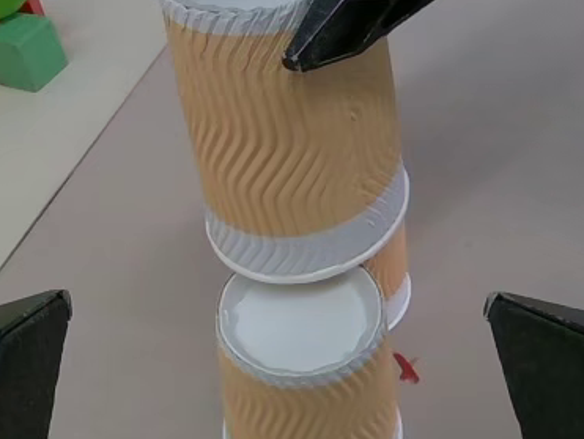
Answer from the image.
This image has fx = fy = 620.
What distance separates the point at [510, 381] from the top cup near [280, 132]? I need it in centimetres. ~9.1 centimeters
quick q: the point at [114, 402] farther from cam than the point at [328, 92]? Yes
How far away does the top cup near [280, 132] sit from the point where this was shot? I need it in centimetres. ~16.6 centimeters
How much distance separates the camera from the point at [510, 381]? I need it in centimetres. ~9.8 centimeters
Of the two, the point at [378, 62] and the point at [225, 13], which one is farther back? The point at [378, 62]
